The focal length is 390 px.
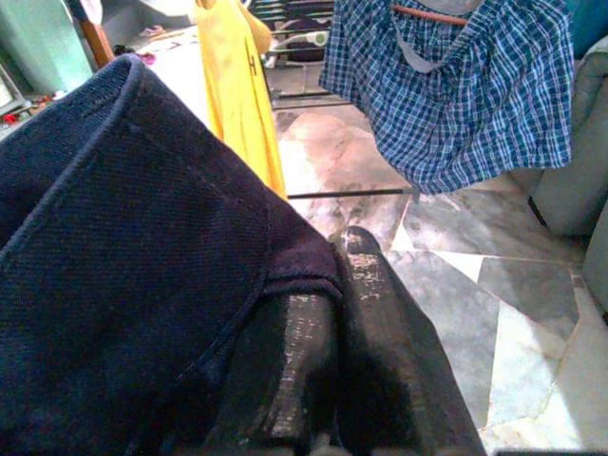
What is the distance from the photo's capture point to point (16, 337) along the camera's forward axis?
0.183ft

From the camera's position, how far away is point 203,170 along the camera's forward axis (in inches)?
2.52

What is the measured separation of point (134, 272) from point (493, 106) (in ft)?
2.22

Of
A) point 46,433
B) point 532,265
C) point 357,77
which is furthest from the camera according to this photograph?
point 532,265

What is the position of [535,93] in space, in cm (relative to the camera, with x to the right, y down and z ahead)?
(35.1, -20.0, 58.2)

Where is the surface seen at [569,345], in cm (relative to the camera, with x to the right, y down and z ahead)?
(58.3, 26.6, 84.4)

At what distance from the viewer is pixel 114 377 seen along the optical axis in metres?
0.06

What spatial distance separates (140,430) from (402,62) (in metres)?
0.74

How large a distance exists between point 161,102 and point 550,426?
93.0 centimetres

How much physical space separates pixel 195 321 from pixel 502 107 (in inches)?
26.19

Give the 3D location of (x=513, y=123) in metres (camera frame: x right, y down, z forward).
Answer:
(0.334, -0.163, 0.612)

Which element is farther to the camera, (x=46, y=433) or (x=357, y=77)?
(x=357, y=77)

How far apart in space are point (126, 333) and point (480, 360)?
3.011ft

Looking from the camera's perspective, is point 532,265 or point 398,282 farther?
point 532,265

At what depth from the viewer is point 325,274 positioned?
0.07 metres

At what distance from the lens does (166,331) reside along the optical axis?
6.4cm

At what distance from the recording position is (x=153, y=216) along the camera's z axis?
6.2 cm

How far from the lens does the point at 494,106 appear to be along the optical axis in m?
0.62

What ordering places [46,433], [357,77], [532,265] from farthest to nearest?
1. [532,265]
2. [357,77]
3. [46,433]

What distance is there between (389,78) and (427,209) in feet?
1.85

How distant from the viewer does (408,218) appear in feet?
3.79

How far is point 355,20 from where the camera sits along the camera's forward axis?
2.237 ft
